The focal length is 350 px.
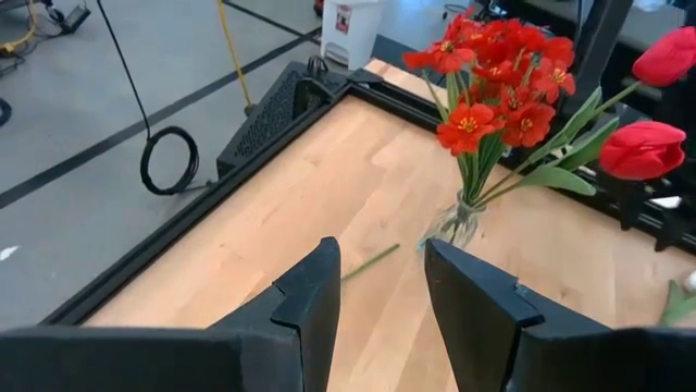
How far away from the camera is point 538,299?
0.068m

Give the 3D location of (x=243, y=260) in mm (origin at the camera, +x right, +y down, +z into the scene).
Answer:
(-132, 75, 432)

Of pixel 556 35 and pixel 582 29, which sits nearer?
pixel 582 29

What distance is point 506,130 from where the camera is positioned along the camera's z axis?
0.299m

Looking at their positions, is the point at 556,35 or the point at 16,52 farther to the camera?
the point at 16,52

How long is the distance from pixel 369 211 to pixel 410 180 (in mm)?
109

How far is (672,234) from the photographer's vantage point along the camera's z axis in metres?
0.413

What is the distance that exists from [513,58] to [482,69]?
32 mm

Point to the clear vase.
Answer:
(458,222)

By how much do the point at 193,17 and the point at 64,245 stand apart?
212.6 cm

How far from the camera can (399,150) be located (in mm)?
635

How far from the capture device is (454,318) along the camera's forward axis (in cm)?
8.5

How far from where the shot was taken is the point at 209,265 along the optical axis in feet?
1.377

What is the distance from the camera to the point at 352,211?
51.8 cm

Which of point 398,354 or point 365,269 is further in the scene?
point 365,269

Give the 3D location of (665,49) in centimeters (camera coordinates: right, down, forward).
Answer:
(26.5, -12.7, 29.4)

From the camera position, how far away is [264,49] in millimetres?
2613

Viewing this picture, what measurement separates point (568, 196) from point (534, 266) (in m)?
0.207
